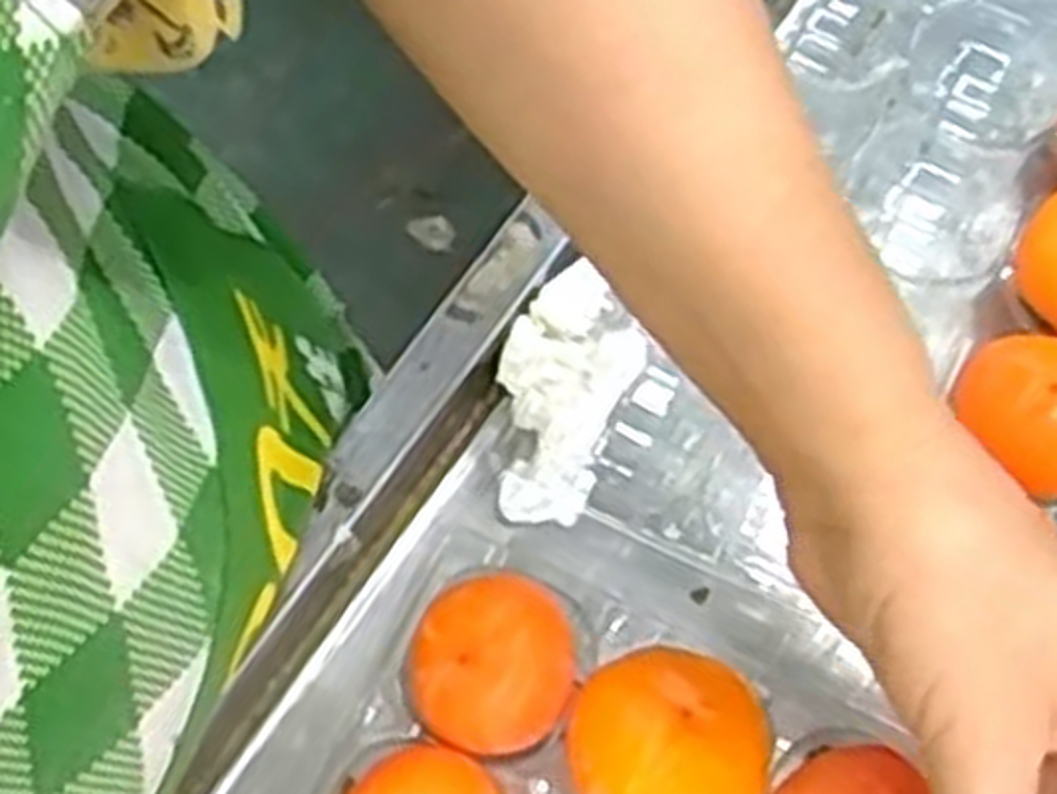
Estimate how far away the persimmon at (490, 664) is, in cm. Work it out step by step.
Endpoints: (490, 571), (490, 759)
True size ≈ 5.3 cm
Size in the image = 759 − 571 = 188 px
Focal length ≈ 1480 px
Distance from the camera = focal length × true size ÷ size in the image = 1480 × 5.3 ÷ 188 = 41.7 cm
